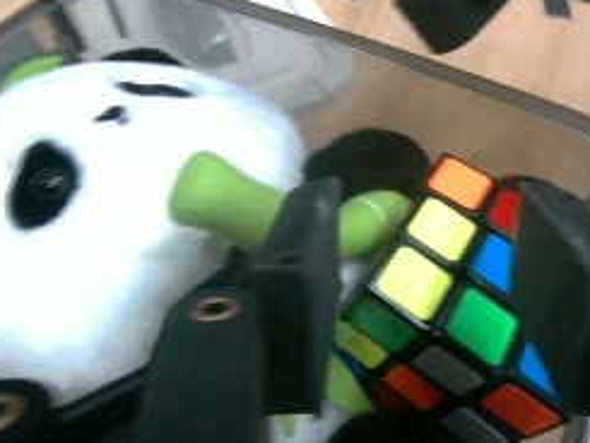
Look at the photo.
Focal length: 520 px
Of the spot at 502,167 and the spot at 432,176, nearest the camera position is the spot at 432,176.
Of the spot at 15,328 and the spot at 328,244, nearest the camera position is the spot at 328,244.
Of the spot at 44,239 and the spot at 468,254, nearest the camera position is the spot at 468,254.
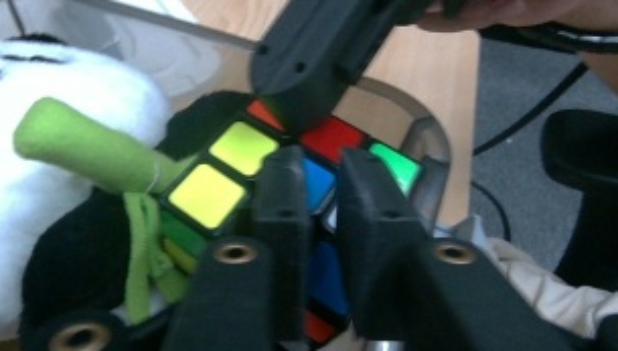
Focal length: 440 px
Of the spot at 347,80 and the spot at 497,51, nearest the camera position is the spot at 347,80.
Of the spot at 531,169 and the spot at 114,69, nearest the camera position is the spot at 114,69.
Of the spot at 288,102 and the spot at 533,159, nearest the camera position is the spot at 288,102.
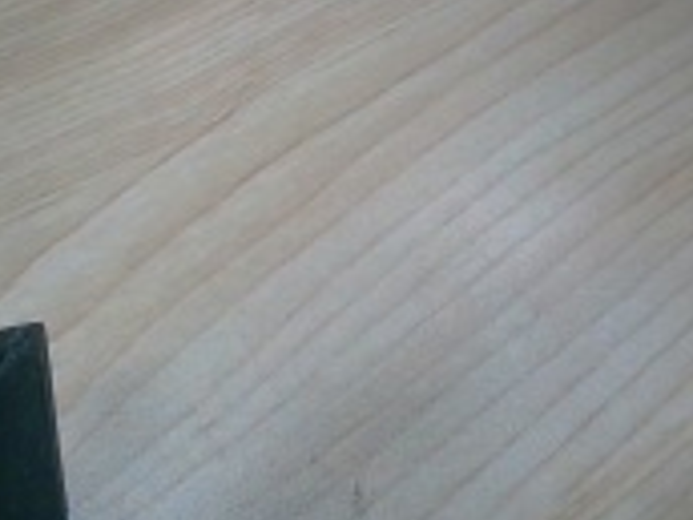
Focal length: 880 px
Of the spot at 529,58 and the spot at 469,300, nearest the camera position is the spot at 469,300.
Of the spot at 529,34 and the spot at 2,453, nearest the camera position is the spot at 2,453.
